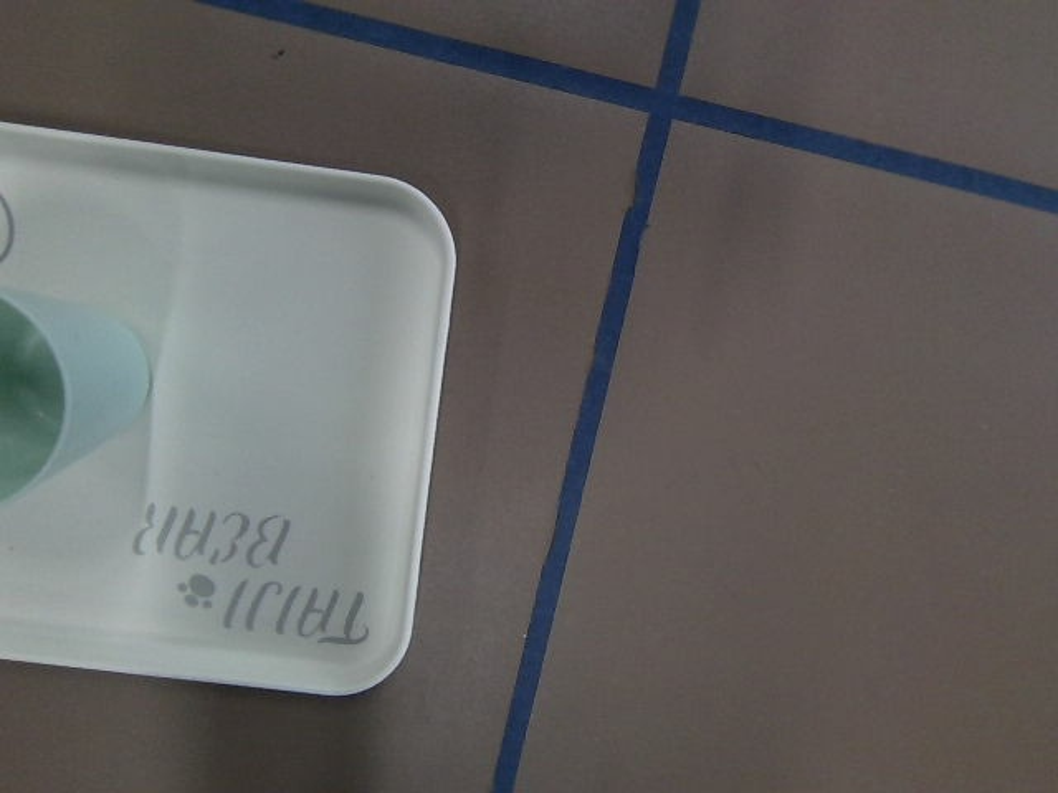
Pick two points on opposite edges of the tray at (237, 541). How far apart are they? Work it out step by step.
True span: about 22.3 cm
Opposite edges: (173, 676), (232, 155)
Apparent span = sqrt((232 - 173)^2 + (676 - 155)^2) = 524 px
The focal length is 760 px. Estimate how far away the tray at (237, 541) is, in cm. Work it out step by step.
Distance = focal length * true span / apparent span = 760 * 22.3 / 524 = 32.3 cm
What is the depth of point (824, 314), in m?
0.337
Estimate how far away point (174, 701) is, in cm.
34.1
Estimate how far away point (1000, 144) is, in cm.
33.2
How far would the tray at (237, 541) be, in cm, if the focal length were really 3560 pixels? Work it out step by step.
Distance = focal length * true span / apparent span = 3560 * 22.3 / 524 = 151.5 cm
